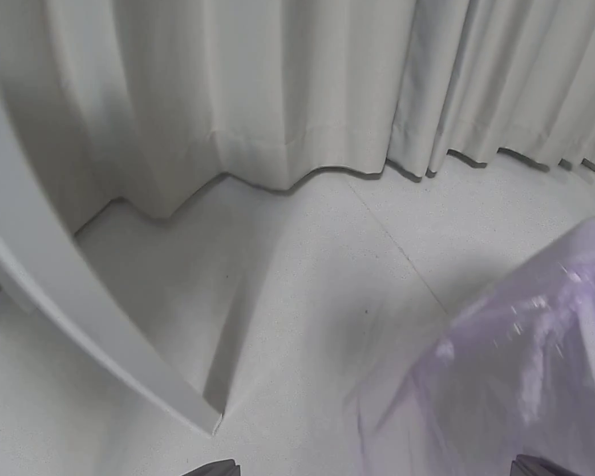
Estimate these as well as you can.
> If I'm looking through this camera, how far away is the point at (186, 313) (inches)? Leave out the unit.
14.5
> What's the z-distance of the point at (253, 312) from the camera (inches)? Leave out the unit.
14.3
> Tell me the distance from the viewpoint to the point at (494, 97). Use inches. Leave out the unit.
21.3
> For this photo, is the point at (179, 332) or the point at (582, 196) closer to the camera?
point at (179, 332)
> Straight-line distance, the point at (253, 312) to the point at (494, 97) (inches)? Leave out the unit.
25.4
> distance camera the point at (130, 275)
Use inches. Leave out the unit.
16.6
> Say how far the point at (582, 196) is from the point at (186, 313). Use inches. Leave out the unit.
40.1
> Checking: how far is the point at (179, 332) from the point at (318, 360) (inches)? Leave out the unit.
6.9
